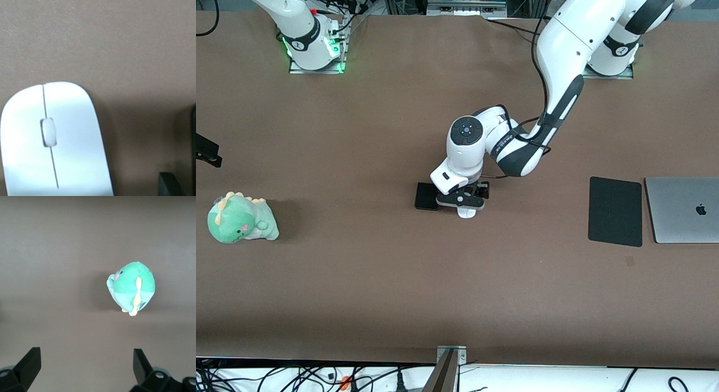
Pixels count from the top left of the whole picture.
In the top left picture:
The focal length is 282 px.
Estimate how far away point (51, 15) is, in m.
0.174
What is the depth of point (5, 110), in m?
0.163
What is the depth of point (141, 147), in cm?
17.4
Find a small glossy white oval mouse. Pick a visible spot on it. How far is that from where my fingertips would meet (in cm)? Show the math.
Where the fingertips would meet: pixel (76, 178), depth ≈ 16.4 cm
Small glossy white oval mouse: pixel (57, 168), depth ≈ 15.8 cm
Ahead = object depth − fingertip depth = 15.8 − 16.4 = -0.6 cm
Right of the fingertips ≈ -1.0 cm
Down from the fingertips ≈ -0.8 cm
Total distance = √(ahead² + right² + down²) = √((-0.6)² + (-1.0)² + (-0.8)²) = 1.4 cm
